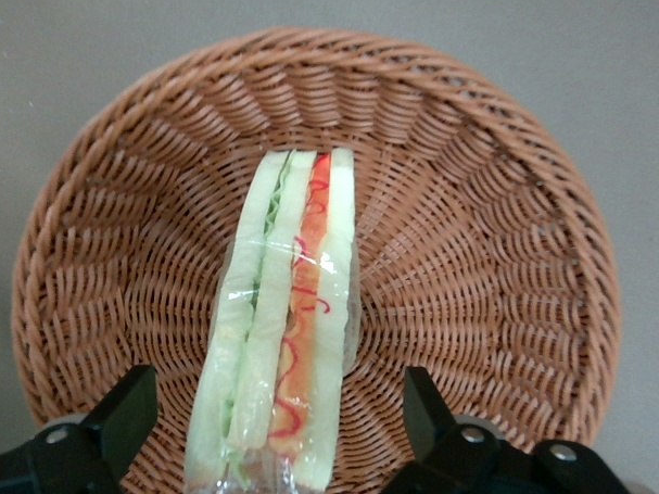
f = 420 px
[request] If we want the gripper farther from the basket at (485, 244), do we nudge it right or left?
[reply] left
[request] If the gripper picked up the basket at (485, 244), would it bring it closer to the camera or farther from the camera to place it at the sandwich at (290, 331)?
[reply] closer
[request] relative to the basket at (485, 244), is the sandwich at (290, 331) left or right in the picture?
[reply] left
